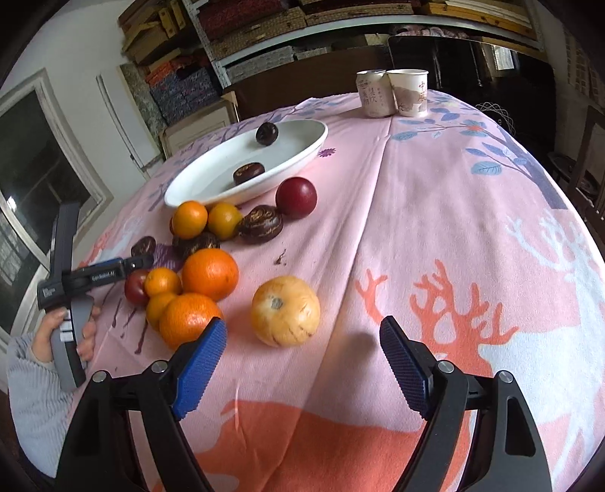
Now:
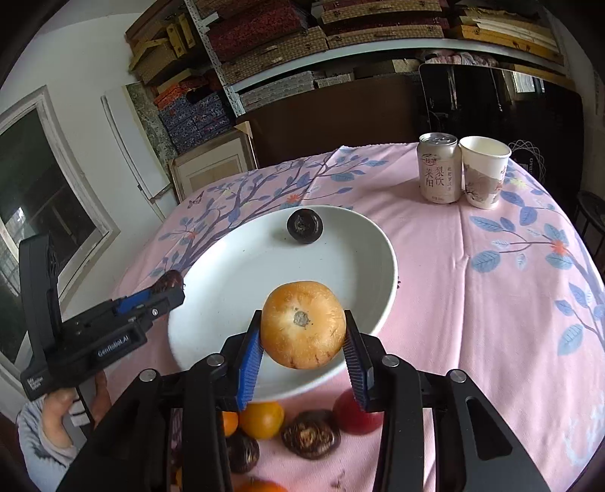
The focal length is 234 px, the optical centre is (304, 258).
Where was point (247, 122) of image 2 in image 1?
[232, 92]
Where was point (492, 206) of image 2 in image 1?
[419, 114]
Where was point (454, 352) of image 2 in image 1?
[373, 173]
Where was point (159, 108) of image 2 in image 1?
[150, 85]
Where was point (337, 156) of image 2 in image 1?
[305, 103]
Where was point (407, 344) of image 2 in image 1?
[336, 174]
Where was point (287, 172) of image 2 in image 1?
[264, 117]
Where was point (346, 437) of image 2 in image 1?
[287, 224]
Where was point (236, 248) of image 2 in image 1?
[220, 156]
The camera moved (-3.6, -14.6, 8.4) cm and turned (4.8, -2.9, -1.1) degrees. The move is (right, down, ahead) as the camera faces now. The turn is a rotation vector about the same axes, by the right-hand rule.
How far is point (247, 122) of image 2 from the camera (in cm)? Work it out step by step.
Same point in image 1: (232, 92)
Lens distortion: too large to triangulate
Depth by eye ≈ 102.7 cm
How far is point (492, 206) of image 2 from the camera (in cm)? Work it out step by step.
Same point in image 1: (419, 114)
Lens distortion: too large to triangulate
Depth by eye ≈ 23.3 cm
